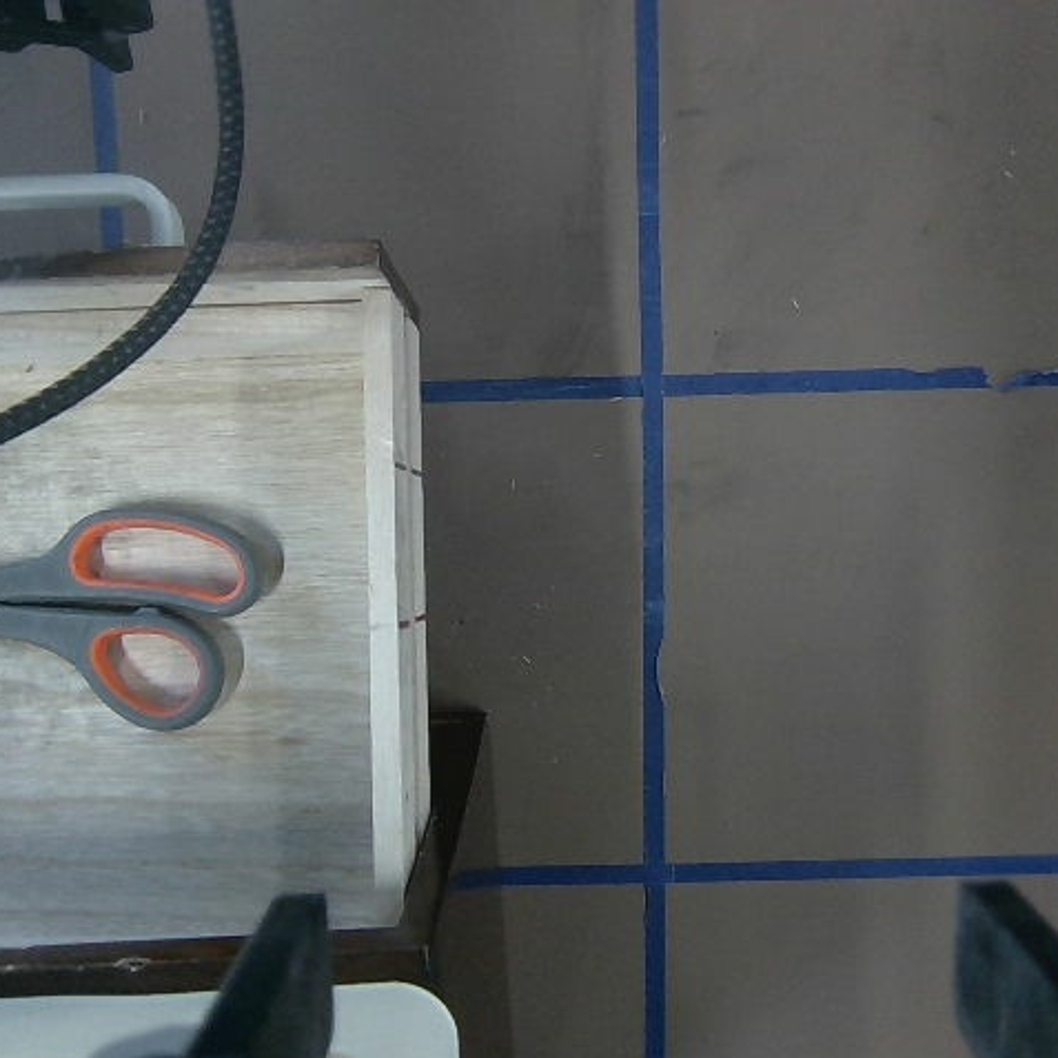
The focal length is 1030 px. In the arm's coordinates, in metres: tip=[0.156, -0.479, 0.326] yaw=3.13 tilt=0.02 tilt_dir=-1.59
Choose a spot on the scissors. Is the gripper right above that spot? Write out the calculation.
Scissors: pixel (103, 615)
Spot straight below the gripper: (590, 601)
Gap right in the picture ≈ -0.175 m
Gap up in the picture ≈ 0.017 m
Picture right, in the arm's axes = (cos(yaw), sin(yaw)) = (cos(3.13), sin(3.13)) = (-1.000, 0.012)
Picture up, in the arm's axes = (-sin(yaw), cos(yaw)) = (-0.012, -1.000)
Move = gap right · picture right + gap up · picture up = -0.175 · (-1.000, 0.012) + 0.017 · (-0.012, -1.000) = (0.175, -0.019) m
New position = tip + move = (0.156, -0.479) + (0.175, -0.019) = (0.331, -0.498) m
Length of the move = √(0.175² + (-0.019)²) = 0.176 m
Lined up (within 0.02 m)? 0.176 ≥ 0.02, so no
